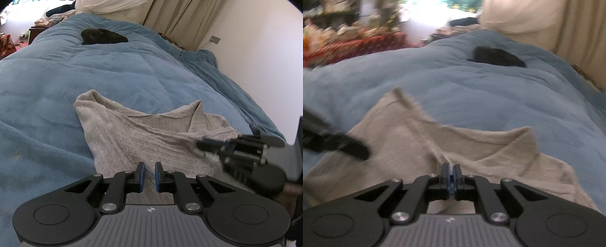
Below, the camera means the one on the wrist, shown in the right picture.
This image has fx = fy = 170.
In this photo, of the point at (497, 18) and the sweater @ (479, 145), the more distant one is the point at (497, 18).
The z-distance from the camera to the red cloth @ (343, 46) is 92.4 centimetres.
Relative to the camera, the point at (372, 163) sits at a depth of 19.0 centimetres.
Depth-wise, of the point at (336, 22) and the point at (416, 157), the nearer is the point at (416, 157).
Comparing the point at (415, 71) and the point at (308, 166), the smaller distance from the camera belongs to the point at (308, 166).
